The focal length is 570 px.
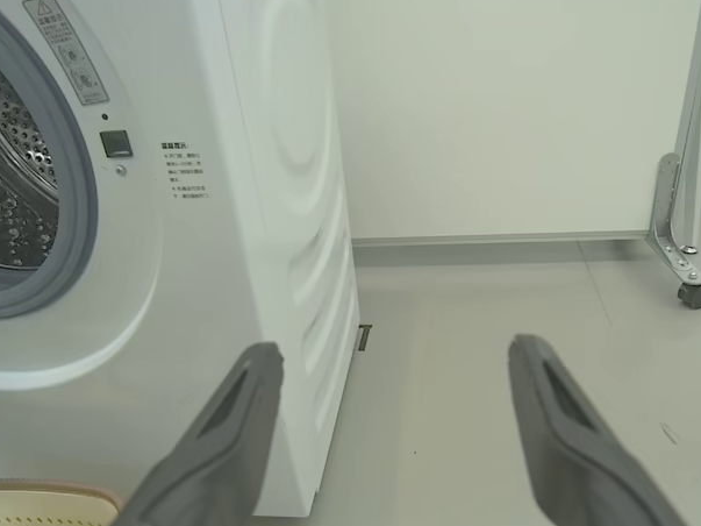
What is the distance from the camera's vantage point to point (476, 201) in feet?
3.759

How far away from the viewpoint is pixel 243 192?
1.614 ft

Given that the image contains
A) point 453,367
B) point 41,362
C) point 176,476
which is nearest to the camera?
point 176,476

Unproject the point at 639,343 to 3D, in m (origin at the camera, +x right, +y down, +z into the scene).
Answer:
(0.480, 0.135, 0.924)

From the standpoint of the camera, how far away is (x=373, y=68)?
1.051 m

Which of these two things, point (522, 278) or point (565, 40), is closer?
point (565, 40)

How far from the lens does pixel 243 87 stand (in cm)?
49.3

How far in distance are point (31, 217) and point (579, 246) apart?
1.041 meters

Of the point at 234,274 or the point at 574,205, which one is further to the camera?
the point at 574,205

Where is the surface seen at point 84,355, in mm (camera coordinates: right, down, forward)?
(-270, 95, 611)

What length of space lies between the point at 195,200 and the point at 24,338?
11.02 inches

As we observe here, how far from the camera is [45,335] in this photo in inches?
24.09

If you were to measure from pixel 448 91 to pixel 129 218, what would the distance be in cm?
70.2

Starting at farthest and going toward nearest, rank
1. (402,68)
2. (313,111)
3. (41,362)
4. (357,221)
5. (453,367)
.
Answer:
1. (357,221)
2. (402,68)
3. (453,367)
4. (313,111)
5. (41,362)

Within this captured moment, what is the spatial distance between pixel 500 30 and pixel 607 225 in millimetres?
436

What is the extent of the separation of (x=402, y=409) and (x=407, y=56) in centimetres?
61.0

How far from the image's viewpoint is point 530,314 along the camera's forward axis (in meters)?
1.038

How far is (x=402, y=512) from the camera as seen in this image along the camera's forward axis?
69.1cm

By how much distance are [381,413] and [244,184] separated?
1.564ft

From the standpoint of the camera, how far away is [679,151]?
1054 mm

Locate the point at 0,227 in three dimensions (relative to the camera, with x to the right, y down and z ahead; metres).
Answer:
(-0.384, -0.038, 0.670)

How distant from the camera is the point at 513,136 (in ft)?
3.528

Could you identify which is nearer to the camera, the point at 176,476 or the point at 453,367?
the point at 176,476
